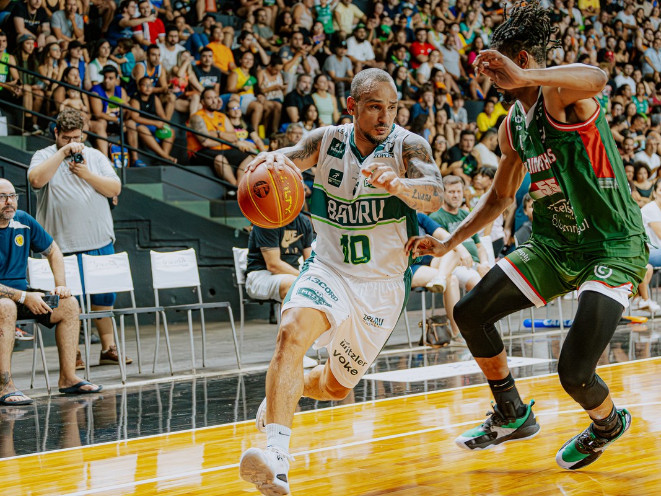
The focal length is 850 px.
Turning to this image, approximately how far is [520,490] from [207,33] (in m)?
9.72

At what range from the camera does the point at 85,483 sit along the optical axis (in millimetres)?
3804

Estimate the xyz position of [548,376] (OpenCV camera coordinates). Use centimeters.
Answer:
(168, 99, 651)

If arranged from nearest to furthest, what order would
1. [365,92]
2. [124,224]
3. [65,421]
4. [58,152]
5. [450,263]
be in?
1. [365,92]
2. [65,421]
3. [58,152]
4. [450,263]
5. [124,224]

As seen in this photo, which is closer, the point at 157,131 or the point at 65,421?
the point at 65,421

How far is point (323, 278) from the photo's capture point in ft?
12.5

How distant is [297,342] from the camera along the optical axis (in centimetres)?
344

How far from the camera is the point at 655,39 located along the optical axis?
18231 mm

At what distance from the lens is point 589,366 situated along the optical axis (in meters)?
3.46

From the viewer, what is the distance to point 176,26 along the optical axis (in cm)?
1144

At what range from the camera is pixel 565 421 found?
484 centimetres

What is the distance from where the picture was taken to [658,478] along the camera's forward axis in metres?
3.61

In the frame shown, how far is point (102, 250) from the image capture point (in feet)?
25.0

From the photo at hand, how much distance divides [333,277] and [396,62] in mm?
10426

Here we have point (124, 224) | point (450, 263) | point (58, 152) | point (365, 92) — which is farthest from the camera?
point (124, 224)

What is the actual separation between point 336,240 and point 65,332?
3.21 m

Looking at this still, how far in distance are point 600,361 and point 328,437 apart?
135 inches

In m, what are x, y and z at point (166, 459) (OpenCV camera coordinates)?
(-0.83, 1.07, 4.26)

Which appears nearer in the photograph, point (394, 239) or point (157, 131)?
point (394, 239)

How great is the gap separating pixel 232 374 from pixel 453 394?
2.07 metres

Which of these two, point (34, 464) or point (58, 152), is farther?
point (58, 152)

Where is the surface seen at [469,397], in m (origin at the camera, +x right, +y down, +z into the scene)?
(0.95, 1.02, 5.81)

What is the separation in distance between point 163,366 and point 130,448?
10.3 feet
